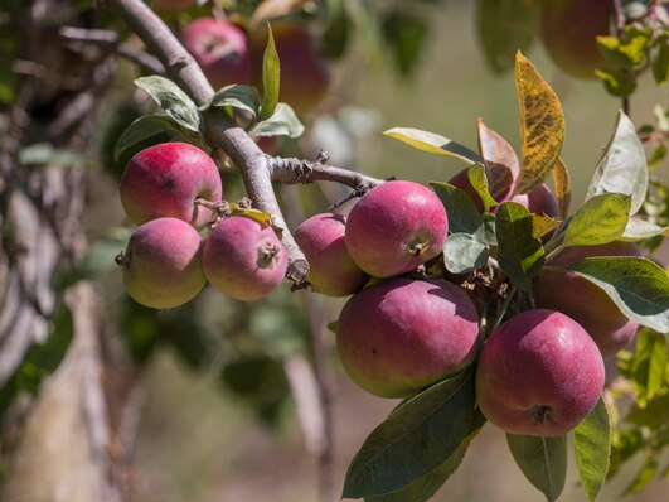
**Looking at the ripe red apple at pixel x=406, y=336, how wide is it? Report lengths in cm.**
about 6.2 cm

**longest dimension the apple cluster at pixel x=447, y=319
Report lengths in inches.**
about 5.8 in

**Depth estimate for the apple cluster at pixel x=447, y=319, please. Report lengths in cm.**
about 65.9 cm

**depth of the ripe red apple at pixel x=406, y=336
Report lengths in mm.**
about 657 mm

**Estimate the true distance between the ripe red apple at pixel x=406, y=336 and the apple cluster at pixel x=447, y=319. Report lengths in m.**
about 0.019 m

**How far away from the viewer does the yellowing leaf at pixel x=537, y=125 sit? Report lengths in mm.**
about 717 mm

